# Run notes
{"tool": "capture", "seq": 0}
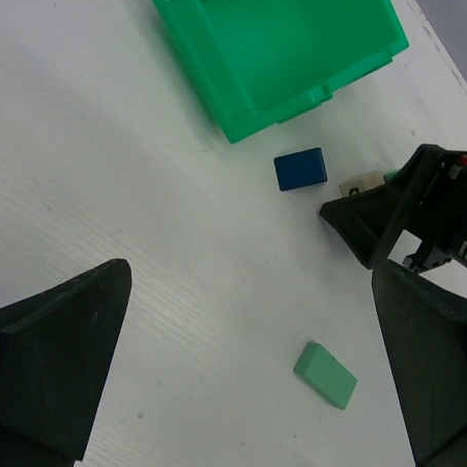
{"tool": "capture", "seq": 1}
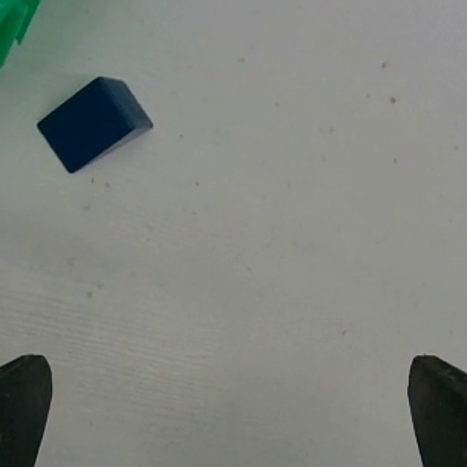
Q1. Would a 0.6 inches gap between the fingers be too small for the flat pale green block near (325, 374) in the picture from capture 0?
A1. yes

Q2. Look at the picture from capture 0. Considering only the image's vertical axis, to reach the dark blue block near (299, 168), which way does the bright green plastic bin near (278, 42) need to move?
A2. down

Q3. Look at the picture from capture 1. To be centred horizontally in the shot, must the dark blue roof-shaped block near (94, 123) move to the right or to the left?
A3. right

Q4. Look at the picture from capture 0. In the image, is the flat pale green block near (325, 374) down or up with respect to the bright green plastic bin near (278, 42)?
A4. down

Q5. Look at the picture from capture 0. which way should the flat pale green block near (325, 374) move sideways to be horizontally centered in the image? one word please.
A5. left

